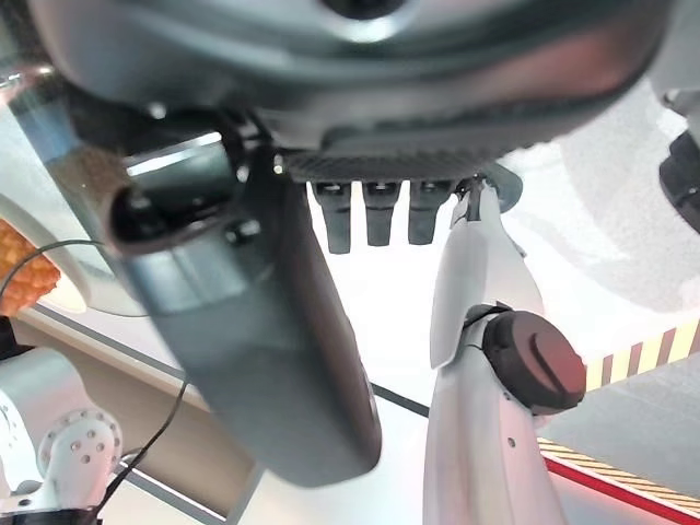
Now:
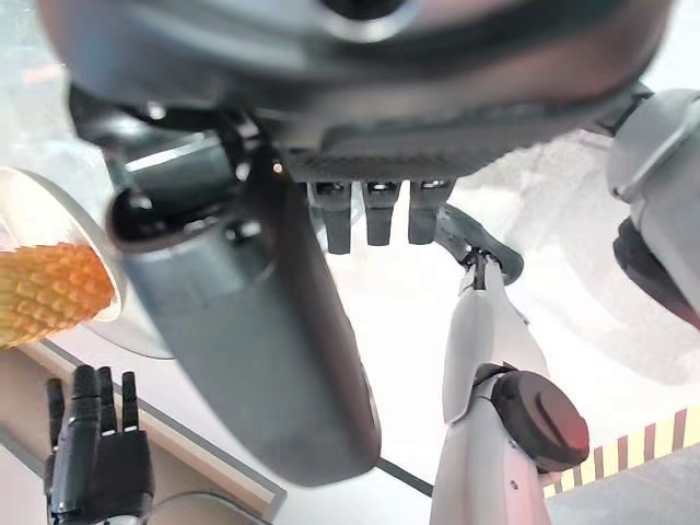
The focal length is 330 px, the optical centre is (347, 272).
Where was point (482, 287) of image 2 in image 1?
[477, 217]
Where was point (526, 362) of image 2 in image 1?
[521, 300]
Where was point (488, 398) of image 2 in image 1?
[479, 347]
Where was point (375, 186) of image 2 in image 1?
on the gripper
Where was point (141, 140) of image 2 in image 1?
moved
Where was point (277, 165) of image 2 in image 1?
on the gripper
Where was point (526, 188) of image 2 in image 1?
hidden
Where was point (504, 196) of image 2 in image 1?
hidden
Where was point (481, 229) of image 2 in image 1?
hidden
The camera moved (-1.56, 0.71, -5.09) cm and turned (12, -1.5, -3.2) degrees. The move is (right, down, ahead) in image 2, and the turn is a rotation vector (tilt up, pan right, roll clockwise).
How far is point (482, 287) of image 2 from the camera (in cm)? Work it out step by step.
Match in image 1: (477, 217)
Lens distortion: small
Corrected for the turn = (477, 217) rotated by (-12, 1.5, 3.2) degrees = (487, 294)
Parallax in y = 294 - 287 = 7 px, too small to triangulate
Estimated depth ≈ 46.4 cm
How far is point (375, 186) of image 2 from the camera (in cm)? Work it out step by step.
Match in image 1: it moves with the camera, so can't triangulate
Estimated depth ≈ 14.4 cm
